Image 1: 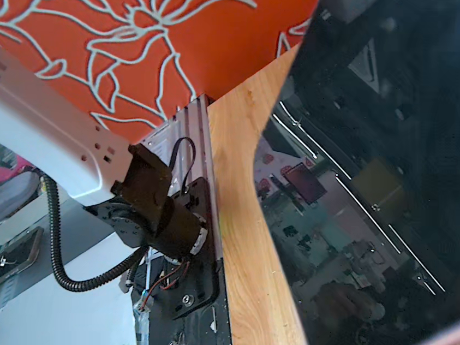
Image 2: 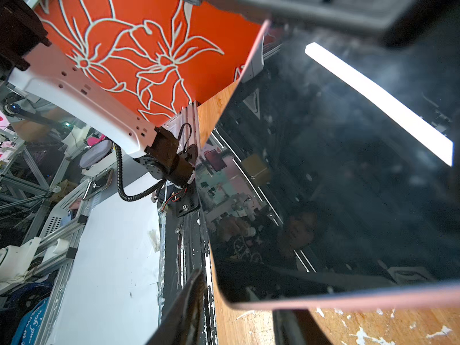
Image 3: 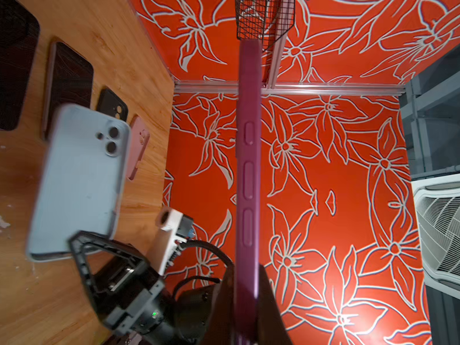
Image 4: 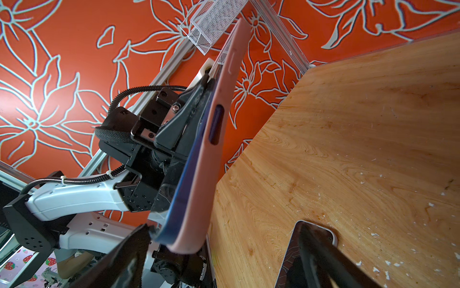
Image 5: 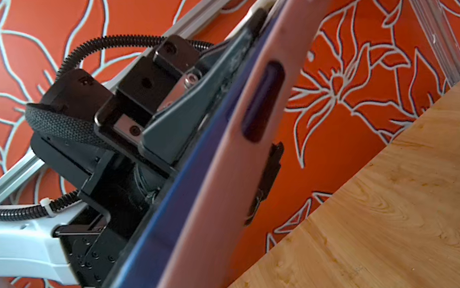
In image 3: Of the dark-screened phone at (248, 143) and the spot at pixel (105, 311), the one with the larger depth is the spot at pixel (105, 311).
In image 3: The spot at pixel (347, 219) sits 703 mm from the camera.
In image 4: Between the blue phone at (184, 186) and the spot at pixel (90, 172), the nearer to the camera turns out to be the blue phone at (184, 186).
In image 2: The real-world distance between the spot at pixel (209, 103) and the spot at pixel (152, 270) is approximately 469 mm.
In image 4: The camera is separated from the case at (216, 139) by 75 mm.
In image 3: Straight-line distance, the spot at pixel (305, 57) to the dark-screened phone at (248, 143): 725 mm.
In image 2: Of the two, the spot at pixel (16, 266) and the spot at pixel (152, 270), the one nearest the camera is the spot at pixel (152, 270).
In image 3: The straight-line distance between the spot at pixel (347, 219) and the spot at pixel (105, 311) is 749 mm.
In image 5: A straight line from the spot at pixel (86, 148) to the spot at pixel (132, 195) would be 45 mm long.
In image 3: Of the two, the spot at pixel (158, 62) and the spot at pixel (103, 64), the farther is the spot at pixel (158, 62).
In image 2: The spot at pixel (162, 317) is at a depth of 369 mm.
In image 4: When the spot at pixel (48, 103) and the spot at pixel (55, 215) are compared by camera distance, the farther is the spot at pixel (48, 103).
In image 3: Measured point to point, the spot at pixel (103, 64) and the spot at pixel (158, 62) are 263 mm apart.
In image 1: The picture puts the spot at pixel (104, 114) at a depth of 758 mm.
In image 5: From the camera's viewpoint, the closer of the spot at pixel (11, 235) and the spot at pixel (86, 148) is the spot at pixel (86, 148).
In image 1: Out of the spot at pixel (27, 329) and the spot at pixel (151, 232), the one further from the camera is the spot at pixel (27, 329).
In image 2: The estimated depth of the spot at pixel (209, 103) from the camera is 635 mm.
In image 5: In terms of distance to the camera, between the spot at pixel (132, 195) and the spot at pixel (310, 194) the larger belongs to the spot at pixel (310, 194).
